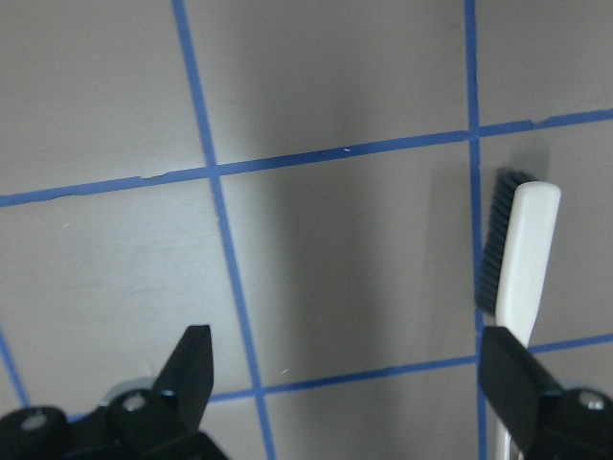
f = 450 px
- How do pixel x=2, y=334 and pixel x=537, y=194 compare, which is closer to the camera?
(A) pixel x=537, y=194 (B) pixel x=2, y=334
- A
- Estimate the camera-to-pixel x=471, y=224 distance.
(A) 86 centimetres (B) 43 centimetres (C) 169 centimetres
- B
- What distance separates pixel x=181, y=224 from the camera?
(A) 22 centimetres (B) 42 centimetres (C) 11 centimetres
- B
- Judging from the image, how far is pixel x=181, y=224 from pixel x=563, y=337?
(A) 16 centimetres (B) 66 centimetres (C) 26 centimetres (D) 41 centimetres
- D
